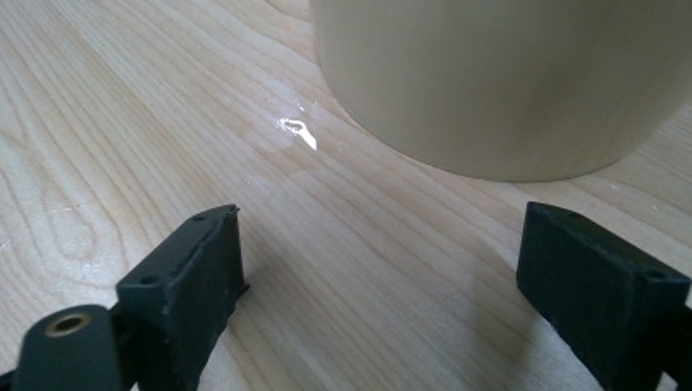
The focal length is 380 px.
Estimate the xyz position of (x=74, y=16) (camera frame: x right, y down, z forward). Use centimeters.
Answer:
(-11.6, -7.7, 16.1)

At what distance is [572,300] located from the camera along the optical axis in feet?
0.239

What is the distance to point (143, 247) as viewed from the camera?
109 mm

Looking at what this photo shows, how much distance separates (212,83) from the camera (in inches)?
5.55

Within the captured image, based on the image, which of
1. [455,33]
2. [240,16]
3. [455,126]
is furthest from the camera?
[240,16]

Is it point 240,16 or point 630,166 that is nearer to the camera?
point 630,166

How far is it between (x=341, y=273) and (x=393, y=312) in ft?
0.058

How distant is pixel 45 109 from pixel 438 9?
0.139m

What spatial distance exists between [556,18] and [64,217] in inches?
5.47

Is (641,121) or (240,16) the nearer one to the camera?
(641,121)

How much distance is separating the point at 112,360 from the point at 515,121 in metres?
0.096

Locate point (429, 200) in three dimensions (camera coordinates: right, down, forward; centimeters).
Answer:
(2.6, 0.2, 11.6)

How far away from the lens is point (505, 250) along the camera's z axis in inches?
4.23

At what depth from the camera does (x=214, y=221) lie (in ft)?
0.242

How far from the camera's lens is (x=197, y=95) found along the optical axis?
13.8 cm

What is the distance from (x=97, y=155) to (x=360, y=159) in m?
0.088

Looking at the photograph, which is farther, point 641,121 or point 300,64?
point 300,64

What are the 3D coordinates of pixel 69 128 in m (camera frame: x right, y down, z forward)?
(-0.096, -0.023, 0.130)

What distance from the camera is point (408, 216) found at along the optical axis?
0.371ft

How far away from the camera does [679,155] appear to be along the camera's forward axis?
124 mm

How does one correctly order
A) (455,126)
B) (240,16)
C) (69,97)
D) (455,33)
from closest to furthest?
(455,33)
(455,126)
(69,97)
(240,16)

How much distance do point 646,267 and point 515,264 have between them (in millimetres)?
45

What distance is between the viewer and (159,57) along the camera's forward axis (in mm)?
148
